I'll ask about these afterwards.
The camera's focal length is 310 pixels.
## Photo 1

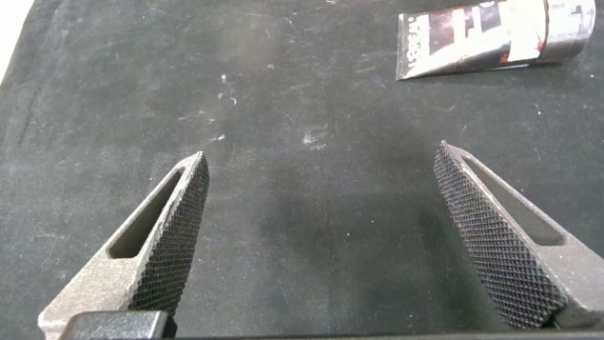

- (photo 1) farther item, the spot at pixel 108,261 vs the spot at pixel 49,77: spot at pixel 49,77
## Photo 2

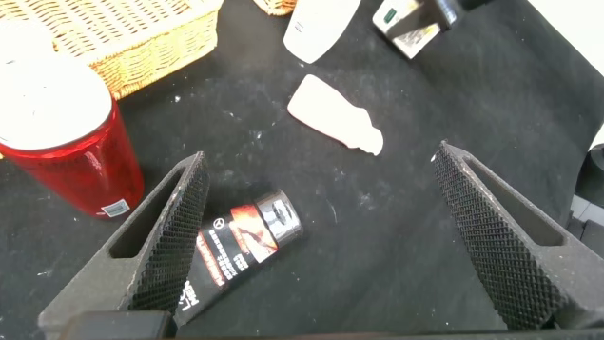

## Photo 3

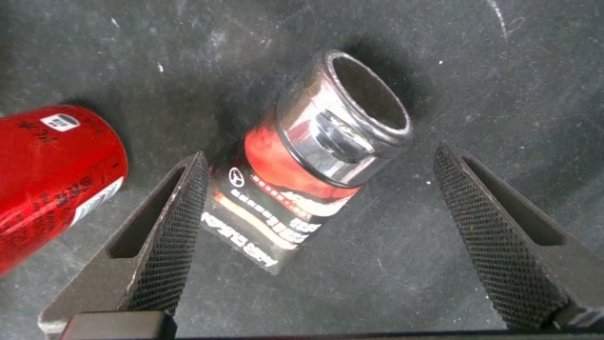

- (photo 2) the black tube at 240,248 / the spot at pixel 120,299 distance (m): 0.193
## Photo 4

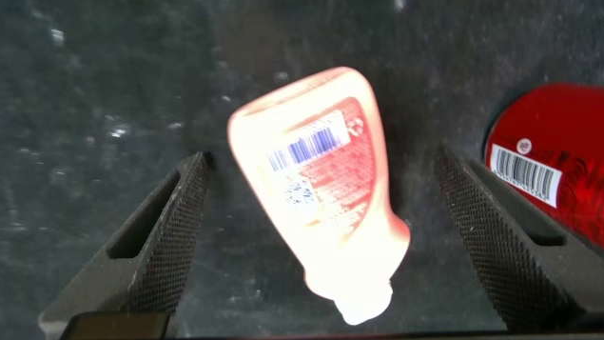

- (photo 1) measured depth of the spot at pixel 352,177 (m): 0.231
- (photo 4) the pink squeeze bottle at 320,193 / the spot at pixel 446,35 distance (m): 0.085
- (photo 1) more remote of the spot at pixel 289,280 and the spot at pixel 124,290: spot at pixel 289,280
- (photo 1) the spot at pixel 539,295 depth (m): 0.071
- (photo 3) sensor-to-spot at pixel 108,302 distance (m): 0.064
